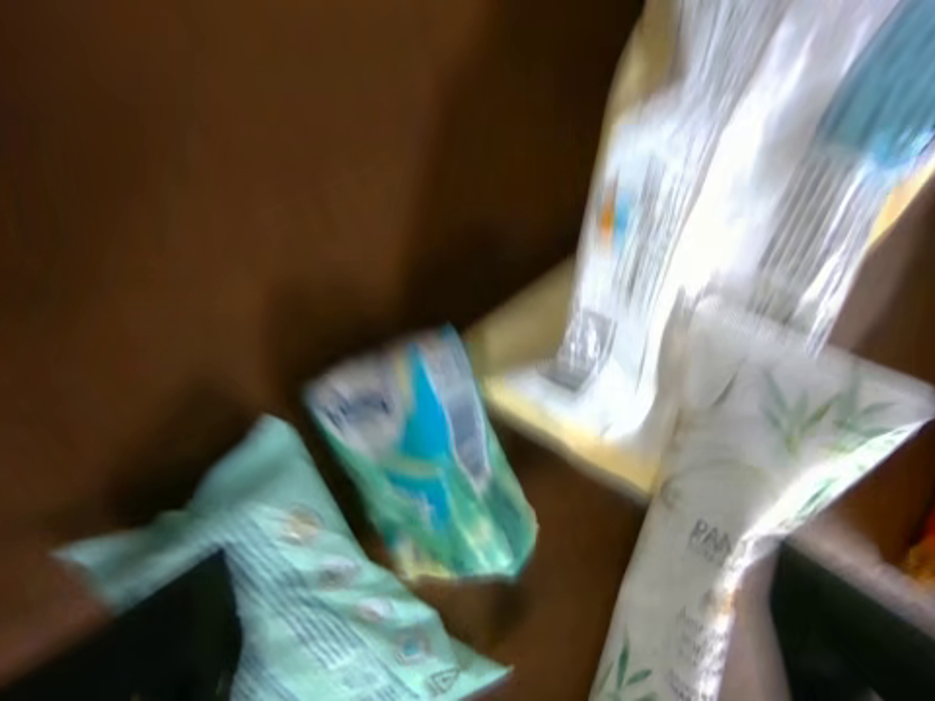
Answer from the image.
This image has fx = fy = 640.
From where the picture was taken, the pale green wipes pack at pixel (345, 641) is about 0.198 m away.
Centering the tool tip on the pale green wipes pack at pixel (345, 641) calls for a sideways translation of 0.050 m to the left.
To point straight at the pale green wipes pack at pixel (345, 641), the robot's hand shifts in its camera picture down.
